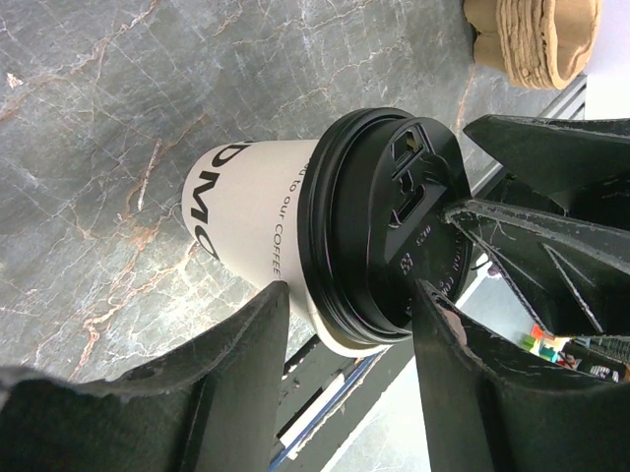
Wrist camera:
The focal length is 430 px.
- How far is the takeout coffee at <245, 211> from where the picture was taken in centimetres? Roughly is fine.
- 17 cm from the camera.
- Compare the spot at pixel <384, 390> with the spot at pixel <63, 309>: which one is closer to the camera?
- The spot at pixel <63, 309>, I think.
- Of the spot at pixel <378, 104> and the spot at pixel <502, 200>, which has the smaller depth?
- That would be the spot at pixel <378, 104>.
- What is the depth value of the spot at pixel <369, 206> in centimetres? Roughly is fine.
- About 13 cm.
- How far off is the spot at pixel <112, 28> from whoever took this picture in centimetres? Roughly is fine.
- Roughly 18 cm.
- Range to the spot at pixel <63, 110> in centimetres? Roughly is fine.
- The camera is 18 cm from the spot at pixel <63, 110>.
